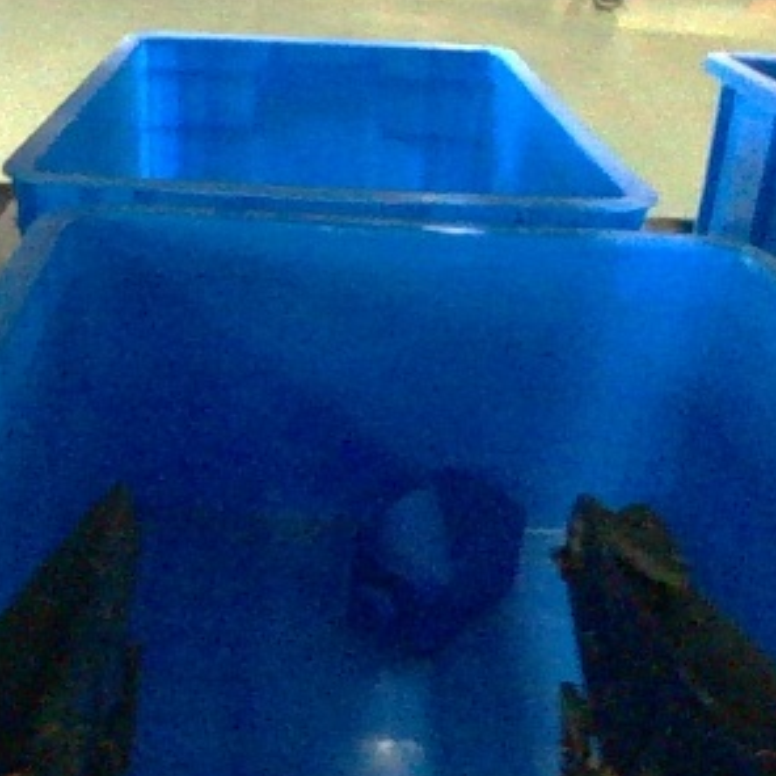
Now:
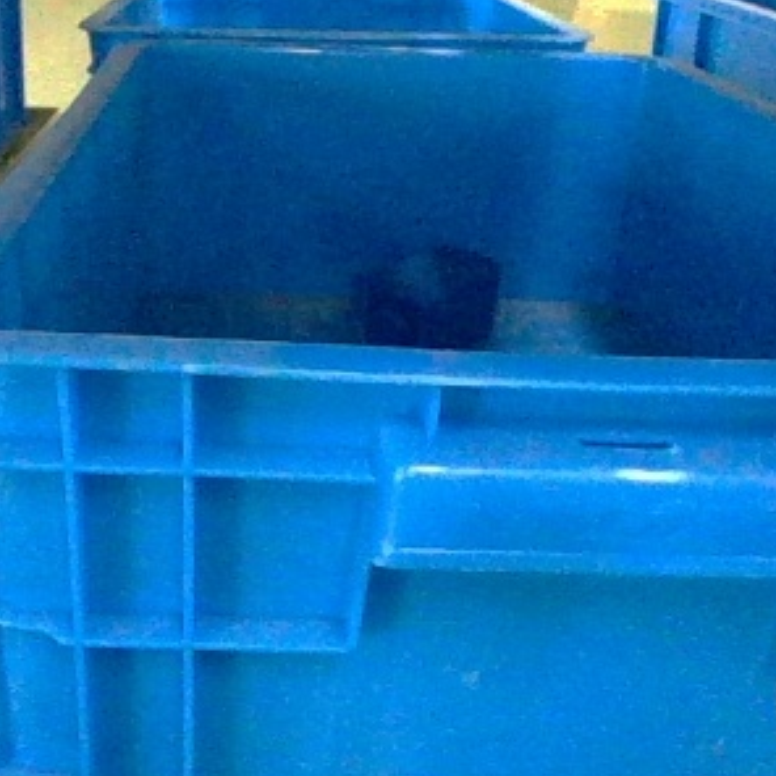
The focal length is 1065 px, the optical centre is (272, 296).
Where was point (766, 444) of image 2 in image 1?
out of view
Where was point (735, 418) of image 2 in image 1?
out of view
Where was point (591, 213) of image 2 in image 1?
[643, 430]
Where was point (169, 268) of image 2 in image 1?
[108, 478]
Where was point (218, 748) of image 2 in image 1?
out of view
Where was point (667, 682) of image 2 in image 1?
out of view
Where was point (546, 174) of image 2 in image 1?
[588, 381]
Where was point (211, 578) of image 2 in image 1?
out of view
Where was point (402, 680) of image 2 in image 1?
out of view
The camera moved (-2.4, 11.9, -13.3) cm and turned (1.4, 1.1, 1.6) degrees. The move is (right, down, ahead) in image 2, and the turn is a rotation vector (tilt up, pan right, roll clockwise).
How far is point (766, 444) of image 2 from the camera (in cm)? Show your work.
In image 1: out of view, so can't triangulate
Estimated depth ≈ 22.3 cm
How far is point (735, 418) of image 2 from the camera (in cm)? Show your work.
In image 1: out of view, so can't triangulate
Estimated depth ≈ 22.3 cm
